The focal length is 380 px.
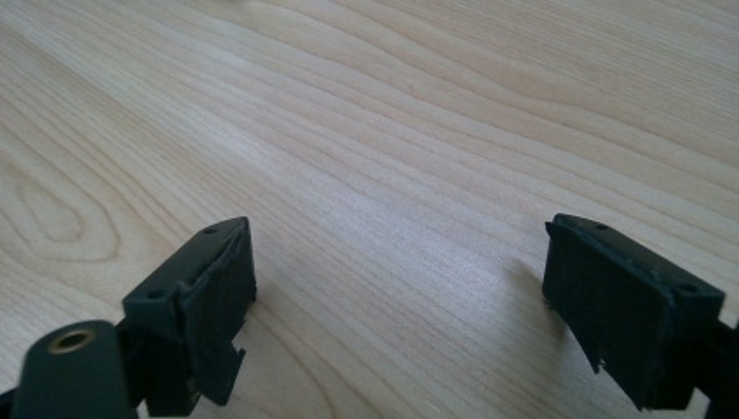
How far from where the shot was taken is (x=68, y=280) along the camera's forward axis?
0.104m

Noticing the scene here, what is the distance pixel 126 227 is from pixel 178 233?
16mm

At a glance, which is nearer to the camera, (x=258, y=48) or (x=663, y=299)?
(x=663, y=299)

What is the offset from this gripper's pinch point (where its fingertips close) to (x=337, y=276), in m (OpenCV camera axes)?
(-0.018, 0.012, -0.007)

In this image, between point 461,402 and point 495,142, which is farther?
point 495,142

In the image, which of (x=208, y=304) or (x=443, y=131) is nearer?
(x=208, y=304)

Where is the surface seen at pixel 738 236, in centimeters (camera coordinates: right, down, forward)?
(11.0, 0.8, 11.3)

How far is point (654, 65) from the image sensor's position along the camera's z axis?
0.148 metres

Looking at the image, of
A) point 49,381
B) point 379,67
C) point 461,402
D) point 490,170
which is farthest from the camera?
point 379,67

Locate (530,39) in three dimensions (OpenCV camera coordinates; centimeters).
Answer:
(6.6, -7.0, 15.5)

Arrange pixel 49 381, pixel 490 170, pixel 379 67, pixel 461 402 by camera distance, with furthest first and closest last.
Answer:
1. pixel 379 67
2. pixel 490 170
3. pixel 461 402
4. pixel 49 381

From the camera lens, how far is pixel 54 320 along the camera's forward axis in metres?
0.099

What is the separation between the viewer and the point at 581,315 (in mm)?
77

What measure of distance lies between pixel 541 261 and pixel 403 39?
0.102 meters

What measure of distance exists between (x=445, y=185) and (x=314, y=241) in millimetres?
44

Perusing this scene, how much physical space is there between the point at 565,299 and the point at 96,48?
0.607ft

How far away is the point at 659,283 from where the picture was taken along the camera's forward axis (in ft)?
0.196

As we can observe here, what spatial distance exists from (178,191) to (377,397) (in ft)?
0.276

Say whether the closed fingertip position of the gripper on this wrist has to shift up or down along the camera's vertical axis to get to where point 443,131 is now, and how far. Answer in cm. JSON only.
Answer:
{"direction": "up", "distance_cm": 3.3}

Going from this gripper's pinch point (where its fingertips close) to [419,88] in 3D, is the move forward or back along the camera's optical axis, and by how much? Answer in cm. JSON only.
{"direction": "forward", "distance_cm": 2.8}

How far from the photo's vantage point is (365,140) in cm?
12.8

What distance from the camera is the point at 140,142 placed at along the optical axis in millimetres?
127

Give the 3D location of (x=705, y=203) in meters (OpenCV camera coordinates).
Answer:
(0.106, -0.002, 0.118)

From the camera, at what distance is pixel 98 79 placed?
0.141 m

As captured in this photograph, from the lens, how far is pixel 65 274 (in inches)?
4.11

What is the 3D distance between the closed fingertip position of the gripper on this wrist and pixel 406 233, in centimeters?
0.2

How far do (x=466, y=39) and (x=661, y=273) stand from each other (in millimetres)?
123
